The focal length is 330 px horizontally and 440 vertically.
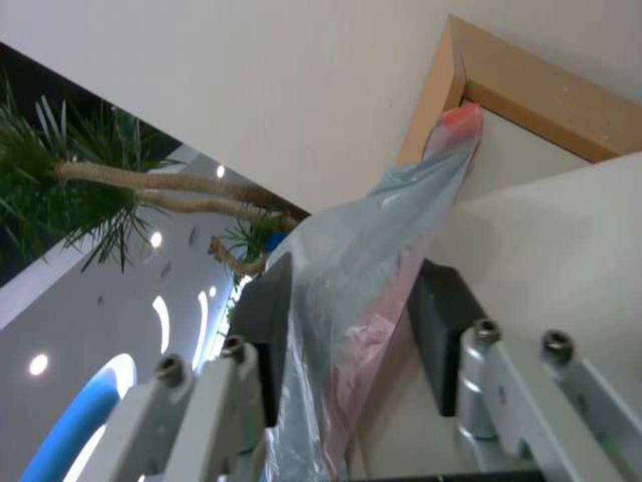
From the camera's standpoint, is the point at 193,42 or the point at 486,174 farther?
the point at 193,42

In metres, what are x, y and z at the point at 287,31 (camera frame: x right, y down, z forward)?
(-0.071, -0.330, 0.678)

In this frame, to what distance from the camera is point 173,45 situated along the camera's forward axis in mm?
754

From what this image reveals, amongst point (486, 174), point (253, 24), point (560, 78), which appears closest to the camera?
point (486, 174)

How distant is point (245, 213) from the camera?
136.0 centimetres

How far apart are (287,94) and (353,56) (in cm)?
16.1

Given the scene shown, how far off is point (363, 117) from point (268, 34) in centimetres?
24.1

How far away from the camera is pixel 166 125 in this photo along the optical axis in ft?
2.76

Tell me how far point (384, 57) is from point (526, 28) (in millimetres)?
249

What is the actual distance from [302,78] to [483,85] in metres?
0.48

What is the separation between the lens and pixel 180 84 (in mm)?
791

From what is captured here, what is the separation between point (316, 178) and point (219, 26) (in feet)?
1.09

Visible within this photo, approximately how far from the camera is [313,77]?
0.70 meters

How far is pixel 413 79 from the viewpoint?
65.1cm

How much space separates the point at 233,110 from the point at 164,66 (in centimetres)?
18.5

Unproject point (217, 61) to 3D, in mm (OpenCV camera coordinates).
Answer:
(-239, -311, 745)

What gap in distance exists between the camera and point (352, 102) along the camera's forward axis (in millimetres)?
702

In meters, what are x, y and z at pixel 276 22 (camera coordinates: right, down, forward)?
(-0.093, -0.343, 0.677)

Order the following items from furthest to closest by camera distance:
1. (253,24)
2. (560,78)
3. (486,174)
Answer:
(253,24) > (560,78) > (486,174)

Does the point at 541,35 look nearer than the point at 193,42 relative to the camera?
Yes

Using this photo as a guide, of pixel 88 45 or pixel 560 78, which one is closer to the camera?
pixel 560 78

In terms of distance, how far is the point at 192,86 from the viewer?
2.585ft

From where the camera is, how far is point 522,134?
1.028 ft
